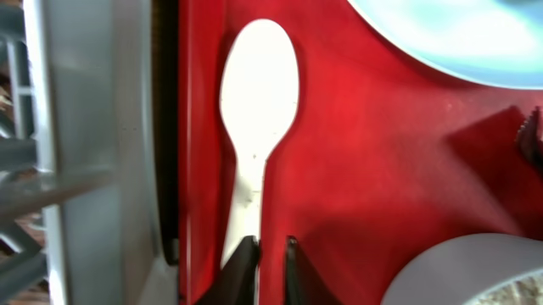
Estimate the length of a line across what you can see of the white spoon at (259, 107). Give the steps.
Physical size: about 9.7 cm
Edges: (259, 19), (259, 238)
Size in pixels = 238 - 19 = 219 px
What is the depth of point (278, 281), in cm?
13.9
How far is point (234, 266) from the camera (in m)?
0.070
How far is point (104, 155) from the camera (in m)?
0.077
